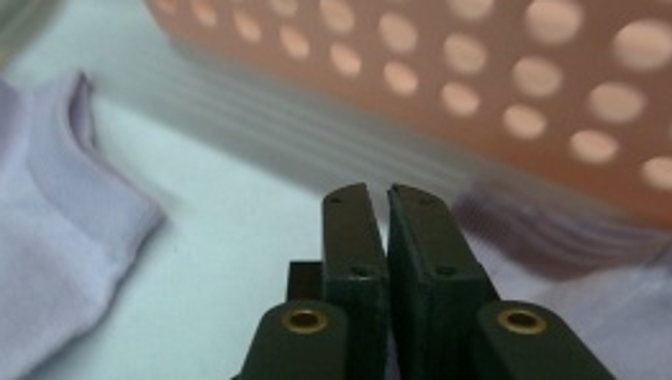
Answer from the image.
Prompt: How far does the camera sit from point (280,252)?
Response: 14.1cm.

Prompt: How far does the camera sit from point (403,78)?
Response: 13.0cm.

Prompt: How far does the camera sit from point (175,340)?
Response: 13.3cm.

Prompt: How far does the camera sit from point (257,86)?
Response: 16.8cm.

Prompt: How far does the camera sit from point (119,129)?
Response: 16.6cm.

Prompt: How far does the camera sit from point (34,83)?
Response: 17.9cm.

